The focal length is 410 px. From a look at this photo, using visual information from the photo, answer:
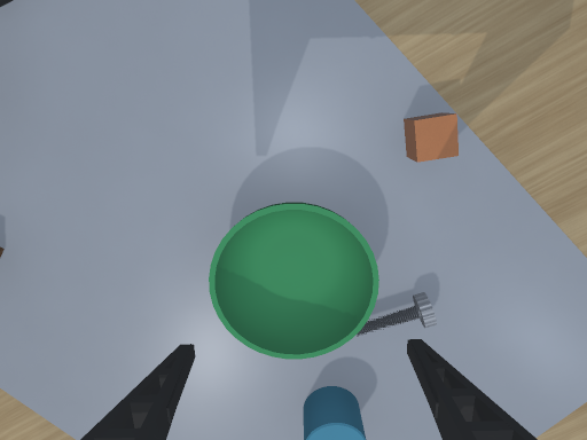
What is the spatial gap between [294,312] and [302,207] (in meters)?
0.073

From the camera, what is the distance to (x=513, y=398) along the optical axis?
0.261 meters

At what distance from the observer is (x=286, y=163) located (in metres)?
0.219

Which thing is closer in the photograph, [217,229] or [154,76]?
[154,76]

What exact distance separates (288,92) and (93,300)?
166mm

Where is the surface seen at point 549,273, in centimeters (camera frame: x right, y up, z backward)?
(14.9, -3.1, -23.6)

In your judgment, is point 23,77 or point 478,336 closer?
point 23,77

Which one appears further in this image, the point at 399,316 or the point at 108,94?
the point at 399,316

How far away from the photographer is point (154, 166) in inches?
8.64

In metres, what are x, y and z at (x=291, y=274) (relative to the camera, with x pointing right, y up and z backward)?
(-0.001, -0.031, -0.233)

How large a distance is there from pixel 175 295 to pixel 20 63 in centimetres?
14.6

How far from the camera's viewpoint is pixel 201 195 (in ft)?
0.735

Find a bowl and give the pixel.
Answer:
(294, 281)

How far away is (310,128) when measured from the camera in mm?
214

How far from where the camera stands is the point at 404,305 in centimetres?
24.2

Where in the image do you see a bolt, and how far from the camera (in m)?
(404,315), 0.231 m

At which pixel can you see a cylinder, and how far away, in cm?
(333, 415), 23.4 cm

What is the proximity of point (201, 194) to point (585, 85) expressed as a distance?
207 mm

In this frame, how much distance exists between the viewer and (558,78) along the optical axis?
20.6 centimetres

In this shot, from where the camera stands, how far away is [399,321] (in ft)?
0.760

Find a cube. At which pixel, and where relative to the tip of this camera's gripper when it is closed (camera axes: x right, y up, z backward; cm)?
[431, 136], offset (6.3, 8.8, -4.1)
